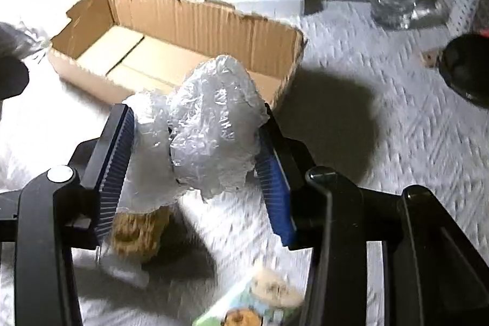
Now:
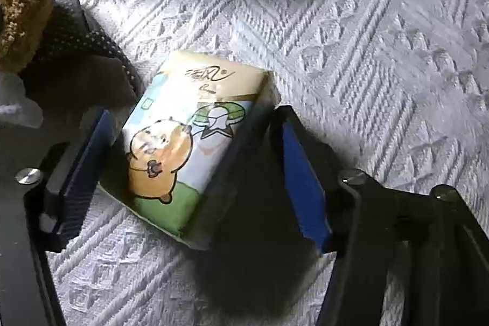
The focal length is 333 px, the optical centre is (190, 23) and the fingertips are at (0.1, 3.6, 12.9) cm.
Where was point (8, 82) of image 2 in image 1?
[130, 260]
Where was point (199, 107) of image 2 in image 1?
[266, 303]
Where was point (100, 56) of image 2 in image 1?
[193, 249]
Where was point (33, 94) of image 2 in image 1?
[146, 268]
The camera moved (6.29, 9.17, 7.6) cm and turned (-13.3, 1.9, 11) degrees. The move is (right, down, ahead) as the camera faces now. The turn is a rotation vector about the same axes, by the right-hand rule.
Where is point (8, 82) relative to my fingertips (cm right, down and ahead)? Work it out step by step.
In image 1: (130, 260)
Lens distortion: too large to triangulate
Estimated depth ≈ 13.5 cm
Right of the camera ≈ -8.3 cm
Down from the camera ≈ 2.7 cm
From the fingertips = (right, down, depth) − fingertips = (-8.3, 2.7, 13.5) − (0.1, 3.6, 12.9) = (-8.4, -0.9, 0.6) cm
Between the fingers? no
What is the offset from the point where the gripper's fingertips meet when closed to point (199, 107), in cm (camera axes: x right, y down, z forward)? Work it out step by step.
In image 1: (266, 303)
Lens distortion: too large to triangulate
Estimated depth ≈ 9.9 cm
Right of the camera = (x − centre x) × depth ÷ focal length = (199 − 190) × 9.9 ÷ 333 = 0.3 cm
Down from the camera = (y − centre y) × depth ÷ focal length = (107 − 23) × 9.9 ÷ 333 = 2.5 cm
From the fingertips = (right, down, depth) − fingertips = (0.3, 2.5, 9.9) − (0.1, 3.6, 12.9) = (0.2, -1.1, -3.0) cm
Between the fingers? no
